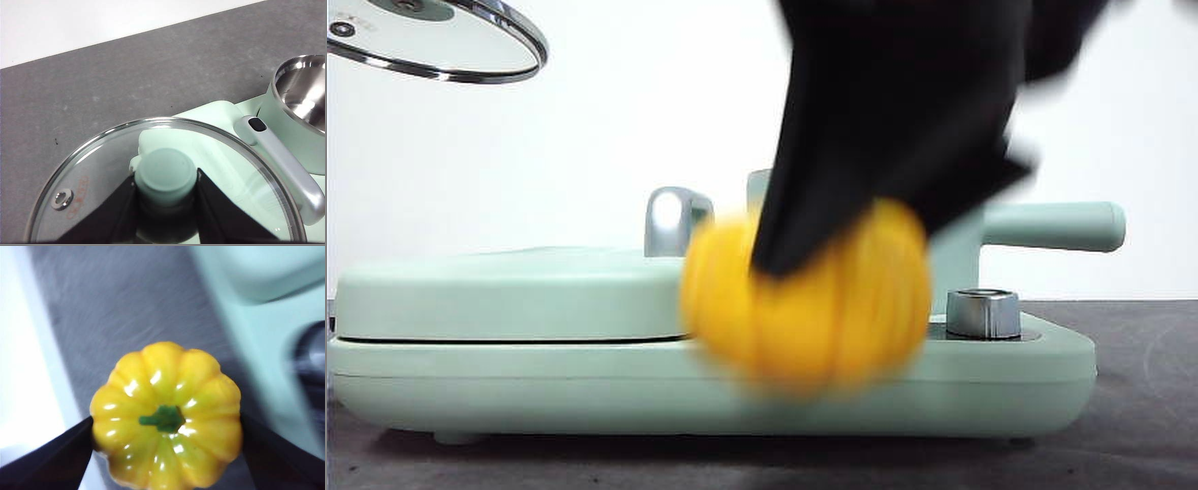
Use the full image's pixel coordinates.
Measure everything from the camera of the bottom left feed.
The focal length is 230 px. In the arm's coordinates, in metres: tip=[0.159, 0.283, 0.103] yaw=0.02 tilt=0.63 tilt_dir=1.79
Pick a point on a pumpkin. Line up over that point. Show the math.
Pumpkin: at (167, 416)
Going straight down, the gripper lands at: (168, 422)
Gap right in the picture ≈ 0.003 m
Gap up in the picture ≈ 0.002 m
Picture right, in the arm's axes = (cos(yaw), sin(yaw)) = (cos(0.02), sin(0.02)) = (1.000, 0.020)
Picture up, in the arm's axes = (-sin(yaw), cos(yaw)) = (-0.020, 1.000)
Move = gap right × picture right + gap up × picture up = 0.003 × (1.000, 0.020) + 0.002 × (-0.020, 1.000) = (0.003, 0.002) m
Goal = tip + move = (0.159, 0.283) + (0.003, 0.002) = (0.162, 0.285) m
Length of the move = √(0.003² + 0.002²) = 0.004 m
Lined up already (within 0.02 m)? 0.004 < 0.02, so yes
